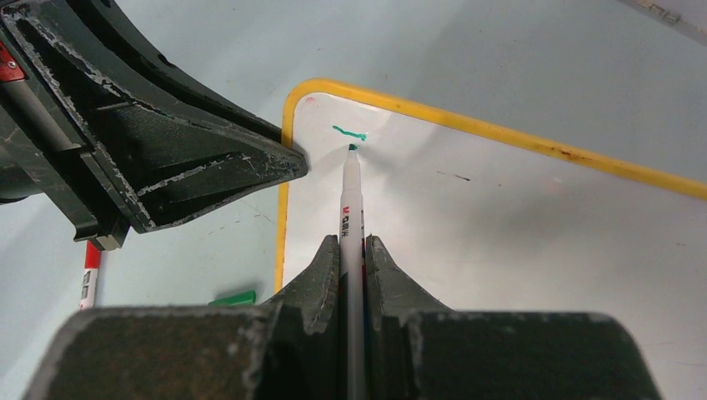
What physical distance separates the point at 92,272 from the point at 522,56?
18.15 inches

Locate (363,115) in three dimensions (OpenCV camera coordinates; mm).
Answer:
(3, -41, 172)

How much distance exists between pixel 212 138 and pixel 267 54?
24.2cm

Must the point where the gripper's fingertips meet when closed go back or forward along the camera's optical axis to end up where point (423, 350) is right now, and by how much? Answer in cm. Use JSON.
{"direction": "back", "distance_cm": 11.7}

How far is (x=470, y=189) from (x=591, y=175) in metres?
0.05

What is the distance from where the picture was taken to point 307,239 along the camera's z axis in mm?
227

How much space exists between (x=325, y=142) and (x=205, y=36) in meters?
0.28

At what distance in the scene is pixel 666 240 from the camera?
163 millimetres

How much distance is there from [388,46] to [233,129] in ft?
0.83

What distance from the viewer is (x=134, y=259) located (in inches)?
13.10

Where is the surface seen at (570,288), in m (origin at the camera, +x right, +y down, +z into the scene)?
(0.116, 0.047, 0.192)

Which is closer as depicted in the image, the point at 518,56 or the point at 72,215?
the point at 72,215

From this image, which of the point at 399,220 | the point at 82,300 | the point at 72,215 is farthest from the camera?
the point at 82,300

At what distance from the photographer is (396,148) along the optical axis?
0.580 ft

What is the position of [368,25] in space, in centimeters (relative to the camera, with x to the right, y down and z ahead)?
(1.3, -18.4, 37.3)

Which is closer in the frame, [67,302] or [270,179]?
[270,179]

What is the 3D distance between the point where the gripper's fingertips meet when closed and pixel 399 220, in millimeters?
57

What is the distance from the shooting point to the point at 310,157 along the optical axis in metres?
0.19

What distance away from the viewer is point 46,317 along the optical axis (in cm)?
32.5

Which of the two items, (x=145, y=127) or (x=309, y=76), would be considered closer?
(x=145, y=127)

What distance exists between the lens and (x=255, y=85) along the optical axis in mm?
364

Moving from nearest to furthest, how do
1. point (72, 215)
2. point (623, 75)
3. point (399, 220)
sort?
point (72, 215)
point (399, 220)
point (623, 75)

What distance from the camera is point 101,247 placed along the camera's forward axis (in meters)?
0.16

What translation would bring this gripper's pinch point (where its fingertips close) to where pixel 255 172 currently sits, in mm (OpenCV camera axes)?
(-51, -31, 32)

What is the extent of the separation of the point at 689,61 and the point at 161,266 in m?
0.55

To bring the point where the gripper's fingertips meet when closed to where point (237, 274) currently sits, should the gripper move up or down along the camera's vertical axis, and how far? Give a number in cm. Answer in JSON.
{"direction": "down", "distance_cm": 5.0}

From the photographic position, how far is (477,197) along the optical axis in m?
0.18
